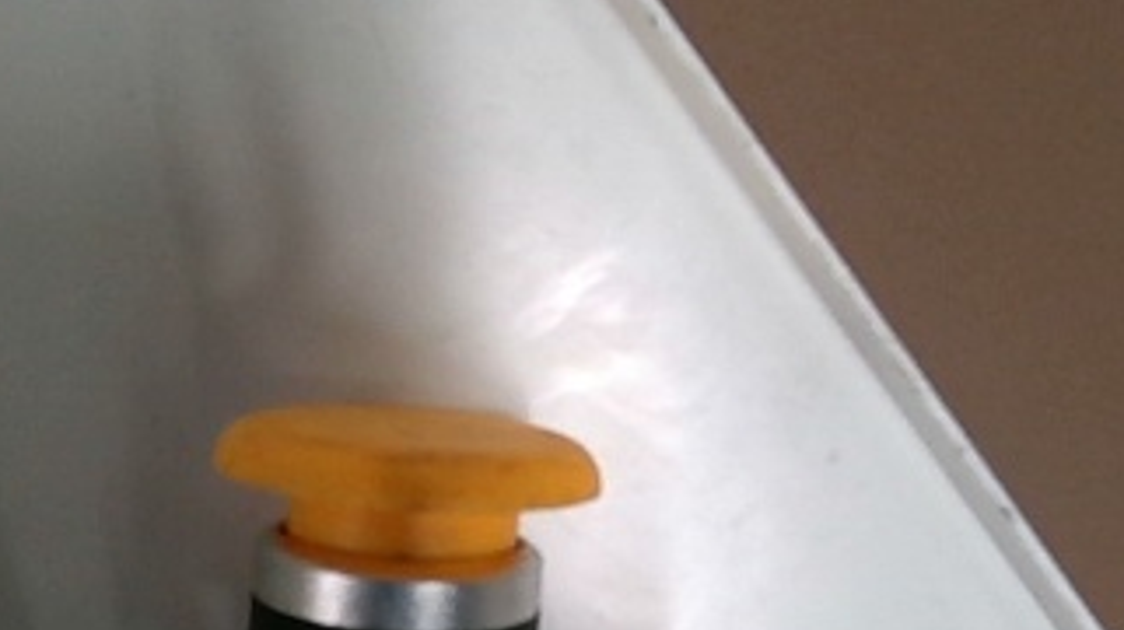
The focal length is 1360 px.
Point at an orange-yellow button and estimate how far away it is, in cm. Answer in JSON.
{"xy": [397, 484], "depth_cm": 13.3}
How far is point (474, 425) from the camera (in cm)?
14.8
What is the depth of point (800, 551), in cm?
16.1
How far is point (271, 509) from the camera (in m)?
0.157
